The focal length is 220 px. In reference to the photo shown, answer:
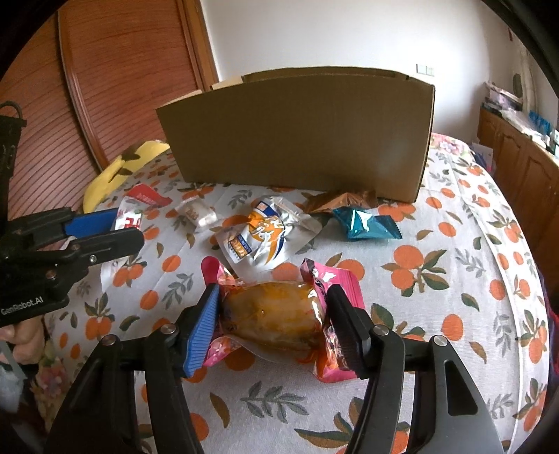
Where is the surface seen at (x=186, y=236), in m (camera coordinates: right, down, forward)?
(-0.089, 0.006, 0.207)

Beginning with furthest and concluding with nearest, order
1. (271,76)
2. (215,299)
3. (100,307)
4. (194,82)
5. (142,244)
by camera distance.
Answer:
(194,82) → (271,76) → (100,307) → (142,244) → (215,299)

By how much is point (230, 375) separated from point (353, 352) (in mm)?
81

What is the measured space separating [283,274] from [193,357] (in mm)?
100

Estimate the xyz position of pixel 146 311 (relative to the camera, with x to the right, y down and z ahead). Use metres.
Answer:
(-0.106, 0.067, 0.148)

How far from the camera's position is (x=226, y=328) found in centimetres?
9.7

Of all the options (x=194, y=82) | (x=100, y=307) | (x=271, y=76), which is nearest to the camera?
(x=100, y=307)

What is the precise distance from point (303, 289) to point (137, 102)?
981 mm

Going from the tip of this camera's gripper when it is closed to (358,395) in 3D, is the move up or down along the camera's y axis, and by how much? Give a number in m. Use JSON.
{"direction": "down", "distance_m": 0.055}

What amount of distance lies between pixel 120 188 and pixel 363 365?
1.542 feet

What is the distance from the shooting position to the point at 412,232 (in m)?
0.163

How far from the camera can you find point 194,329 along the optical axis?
0.074m

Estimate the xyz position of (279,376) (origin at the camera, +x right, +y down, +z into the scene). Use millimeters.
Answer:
(3, 85, 105)

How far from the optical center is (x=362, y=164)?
0.591 ft

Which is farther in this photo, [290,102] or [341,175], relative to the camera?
[341,175]

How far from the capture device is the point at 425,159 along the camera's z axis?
15.0cm

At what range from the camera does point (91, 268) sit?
195 millimetres

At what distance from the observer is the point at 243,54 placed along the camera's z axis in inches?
59.11

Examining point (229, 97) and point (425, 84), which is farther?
point (229, 97)

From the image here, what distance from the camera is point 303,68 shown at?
304 mm

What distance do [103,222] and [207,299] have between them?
11.7 cm

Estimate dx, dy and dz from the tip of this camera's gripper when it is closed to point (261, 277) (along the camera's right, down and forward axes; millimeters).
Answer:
(-11, -2, 29)

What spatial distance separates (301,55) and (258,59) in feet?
1.335

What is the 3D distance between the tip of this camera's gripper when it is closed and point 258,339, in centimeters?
4.2

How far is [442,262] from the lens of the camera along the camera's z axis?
134 mm

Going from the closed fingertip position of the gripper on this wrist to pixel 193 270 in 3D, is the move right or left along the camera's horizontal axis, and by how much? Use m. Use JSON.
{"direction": "left", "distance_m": 0.071}

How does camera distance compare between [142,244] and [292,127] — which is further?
[292,127]
